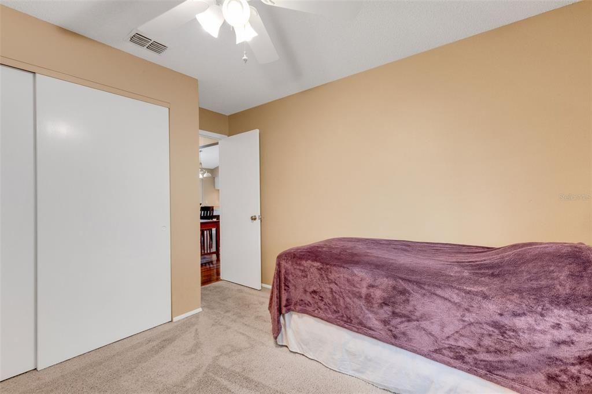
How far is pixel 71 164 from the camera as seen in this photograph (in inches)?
77.3

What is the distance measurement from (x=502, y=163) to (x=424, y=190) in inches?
23.0

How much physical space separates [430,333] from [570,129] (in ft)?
5.50

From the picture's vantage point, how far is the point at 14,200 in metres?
1.74

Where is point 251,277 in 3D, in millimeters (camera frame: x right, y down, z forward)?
(-595, 1070, 3432)

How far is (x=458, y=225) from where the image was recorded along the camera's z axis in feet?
7.07

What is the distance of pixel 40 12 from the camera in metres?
1.77

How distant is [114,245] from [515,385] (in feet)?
9.02

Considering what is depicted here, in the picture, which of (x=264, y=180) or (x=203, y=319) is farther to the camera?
(x=264, y=180)

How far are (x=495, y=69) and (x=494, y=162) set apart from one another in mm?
712

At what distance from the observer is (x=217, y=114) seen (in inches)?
148

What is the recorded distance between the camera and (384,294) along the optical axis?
1544 mm

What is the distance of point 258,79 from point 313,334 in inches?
97.1

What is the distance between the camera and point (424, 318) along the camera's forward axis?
4.62 ft

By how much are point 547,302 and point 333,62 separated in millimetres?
2285

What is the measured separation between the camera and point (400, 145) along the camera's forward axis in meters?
2.43

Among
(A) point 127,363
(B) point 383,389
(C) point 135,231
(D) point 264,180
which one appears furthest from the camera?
(D) point 264,180

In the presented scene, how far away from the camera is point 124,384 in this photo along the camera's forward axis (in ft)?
5.37

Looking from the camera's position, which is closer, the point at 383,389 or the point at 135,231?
the point at 383,389

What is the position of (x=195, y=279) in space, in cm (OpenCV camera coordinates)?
(-105, 87, 271)

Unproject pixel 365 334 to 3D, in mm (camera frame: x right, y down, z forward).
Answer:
(428, 850, 1601)

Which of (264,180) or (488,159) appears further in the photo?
(264,180)

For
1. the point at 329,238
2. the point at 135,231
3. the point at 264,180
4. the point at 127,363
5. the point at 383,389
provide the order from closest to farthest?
the point at 383,389, the point at 127,363, the point at 135,231, the point at 329,238, the point at 264,180
